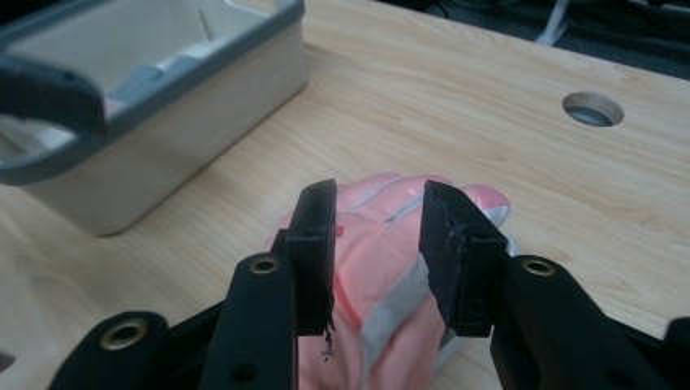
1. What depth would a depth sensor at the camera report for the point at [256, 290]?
6.3 cm
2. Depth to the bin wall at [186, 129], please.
26.5 cm
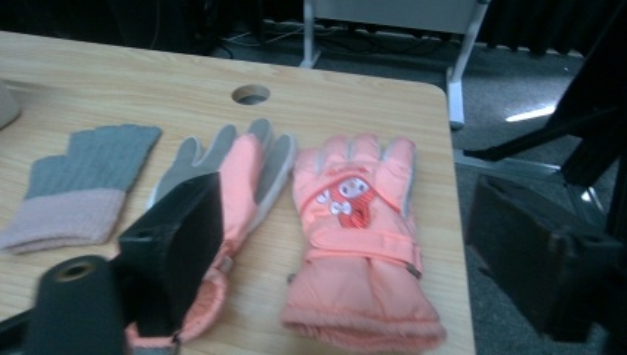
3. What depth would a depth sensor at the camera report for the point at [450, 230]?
27.5 cm
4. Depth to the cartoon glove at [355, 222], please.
23.5 cm
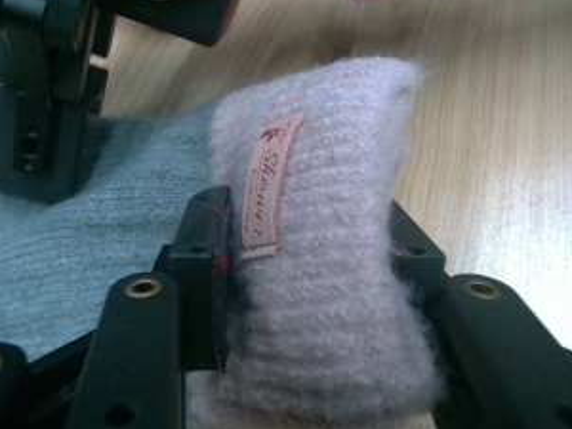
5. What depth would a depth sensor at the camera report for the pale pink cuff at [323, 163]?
8.2 cm
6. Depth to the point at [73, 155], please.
12.8 cm
